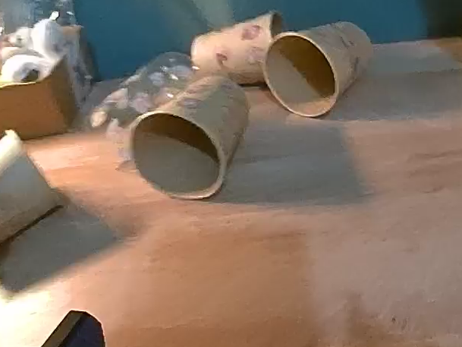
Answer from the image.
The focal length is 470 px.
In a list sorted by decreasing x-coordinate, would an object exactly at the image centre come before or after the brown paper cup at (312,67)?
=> after
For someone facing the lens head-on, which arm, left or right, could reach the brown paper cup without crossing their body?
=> left
